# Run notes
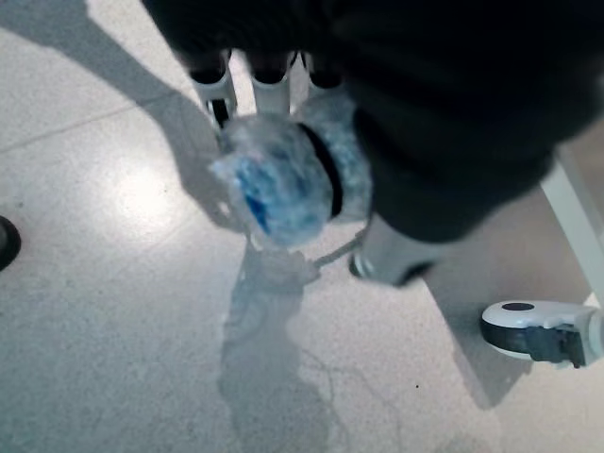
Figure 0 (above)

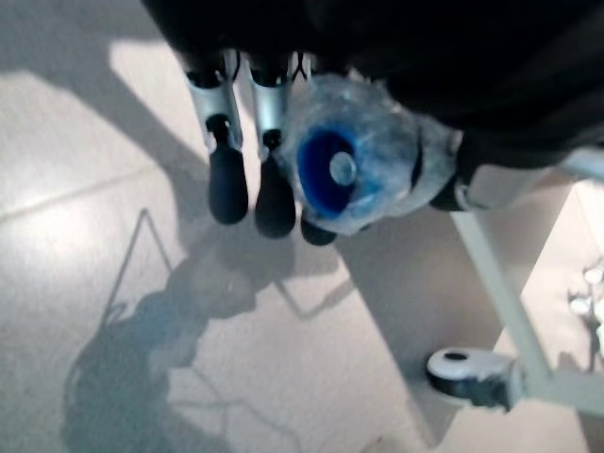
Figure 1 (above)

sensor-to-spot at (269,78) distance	4.7 inches
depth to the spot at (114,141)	14.8 inches
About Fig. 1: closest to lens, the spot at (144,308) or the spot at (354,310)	the spot at (144,308)
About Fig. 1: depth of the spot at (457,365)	21.7 inches
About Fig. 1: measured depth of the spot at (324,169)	5.6 inches
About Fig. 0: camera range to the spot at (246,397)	14.3 inches
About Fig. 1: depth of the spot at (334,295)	19.6 inches
